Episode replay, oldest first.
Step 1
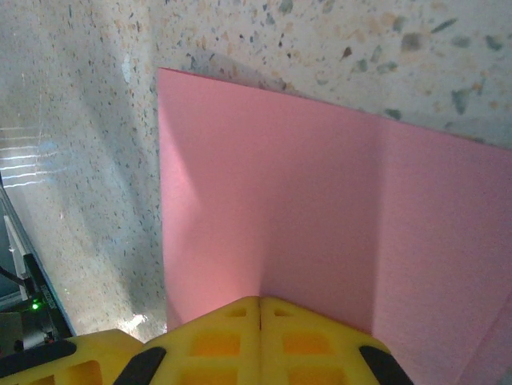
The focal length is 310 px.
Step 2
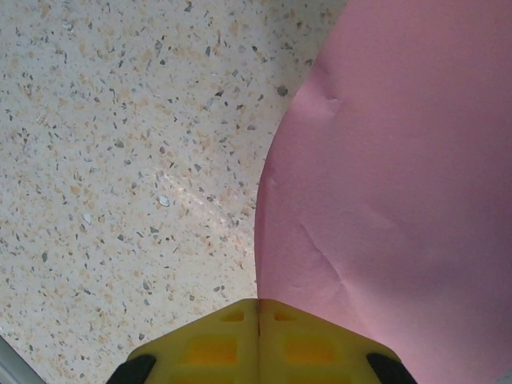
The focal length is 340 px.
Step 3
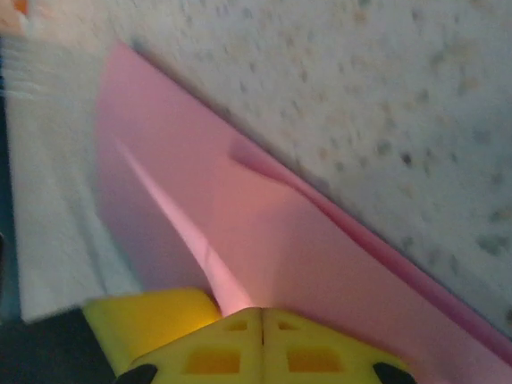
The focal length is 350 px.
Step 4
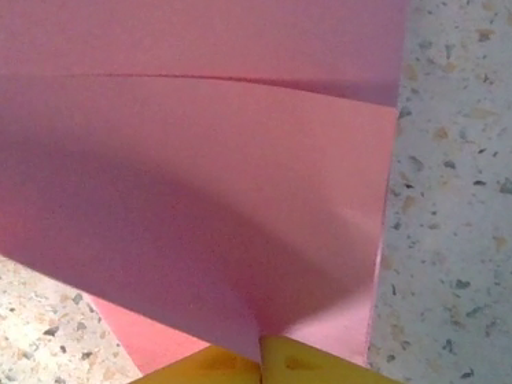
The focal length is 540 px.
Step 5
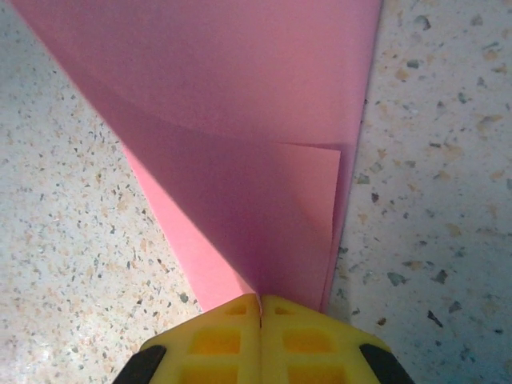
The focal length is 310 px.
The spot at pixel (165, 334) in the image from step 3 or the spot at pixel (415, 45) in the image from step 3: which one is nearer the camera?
spot at pixel (415, 45) in the image from step 3

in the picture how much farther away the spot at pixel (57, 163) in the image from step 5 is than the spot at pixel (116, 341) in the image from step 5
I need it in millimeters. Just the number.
28

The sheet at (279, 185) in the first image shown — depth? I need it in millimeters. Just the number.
76

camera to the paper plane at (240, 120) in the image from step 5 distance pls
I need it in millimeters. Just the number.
102

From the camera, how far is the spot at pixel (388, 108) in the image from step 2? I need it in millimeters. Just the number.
104

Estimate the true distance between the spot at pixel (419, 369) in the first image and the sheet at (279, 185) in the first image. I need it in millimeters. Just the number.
48

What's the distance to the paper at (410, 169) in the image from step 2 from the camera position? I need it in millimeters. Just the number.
105

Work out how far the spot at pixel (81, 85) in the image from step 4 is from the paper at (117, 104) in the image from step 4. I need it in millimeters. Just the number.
9

